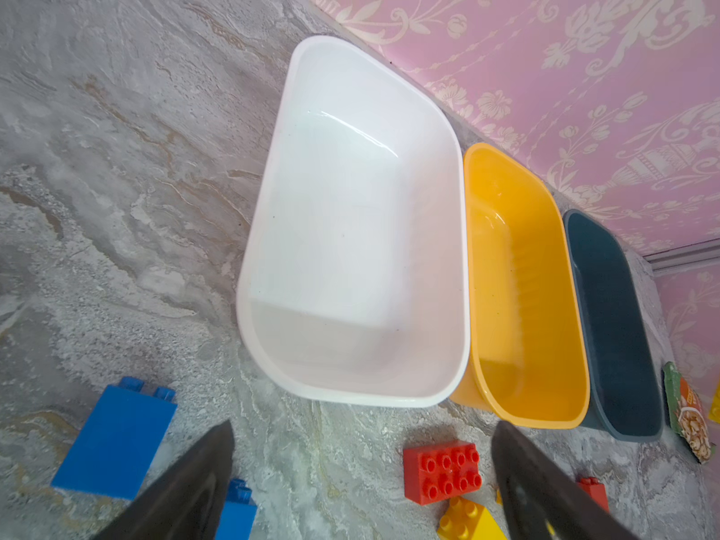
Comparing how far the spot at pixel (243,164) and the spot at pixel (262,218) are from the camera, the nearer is the spot at pixel (262,218).
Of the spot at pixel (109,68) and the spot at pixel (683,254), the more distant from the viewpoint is the spot at pixel (683,254).
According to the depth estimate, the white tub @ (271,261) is 23 cm from the camera.
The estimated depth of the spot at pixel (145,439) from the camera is 14 cm.
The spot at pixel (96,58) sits 20 cm from the camera.
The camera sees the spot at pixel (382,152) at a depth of 31 cm.
